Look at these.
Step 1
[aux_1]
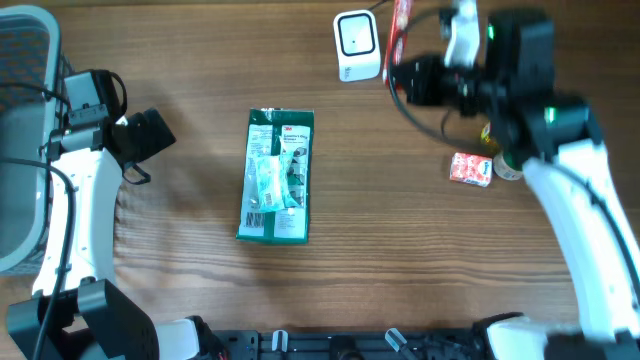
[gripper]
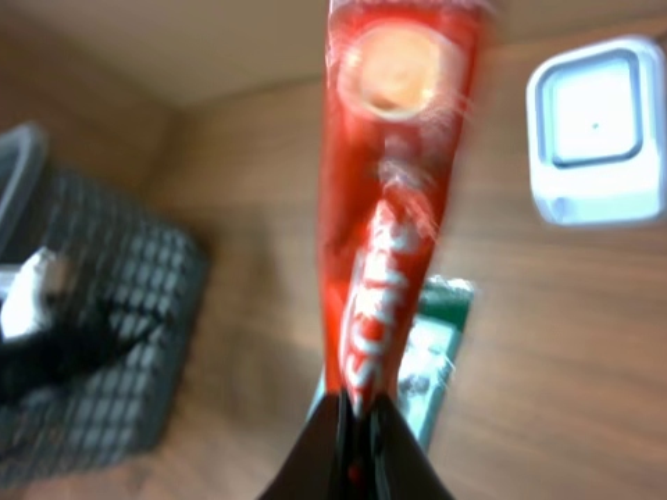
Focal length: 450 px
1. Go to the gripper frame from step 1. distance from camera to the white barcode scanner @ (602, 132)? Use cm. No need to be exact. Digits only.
33
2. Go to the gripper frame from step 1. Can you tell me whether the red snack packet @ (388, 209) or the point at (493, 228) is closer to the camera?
red snack packet @ (388, 209)
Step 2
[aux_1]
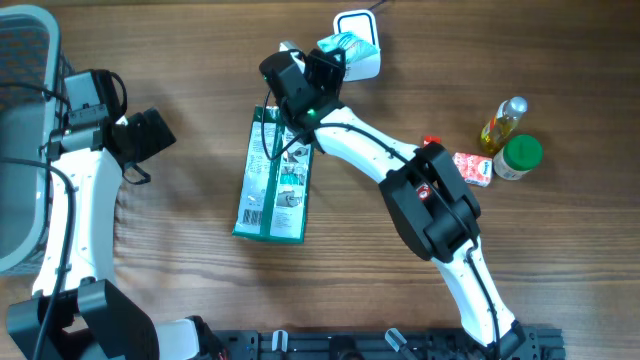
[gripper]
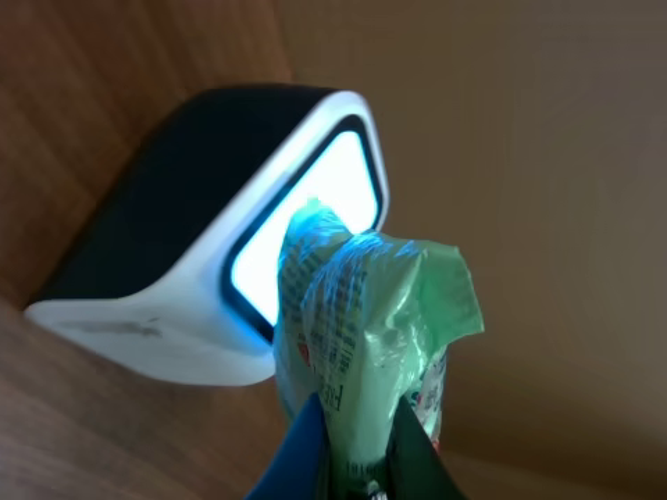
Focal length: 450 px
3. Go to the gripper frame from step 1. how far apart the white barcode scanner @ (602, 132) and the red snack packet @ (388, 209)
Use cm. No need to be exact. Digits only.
33
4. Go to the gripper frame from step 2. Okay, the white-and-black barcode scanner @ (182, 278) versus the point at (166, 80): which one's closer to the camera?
white-and-black barcode scanner @ (182, 278)
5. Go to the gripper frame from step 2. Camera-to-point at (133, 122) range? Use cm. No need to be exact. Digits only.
19
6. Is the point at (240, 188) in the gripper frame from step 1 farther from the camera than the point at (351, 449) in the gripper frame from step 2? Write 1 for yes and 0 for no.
1
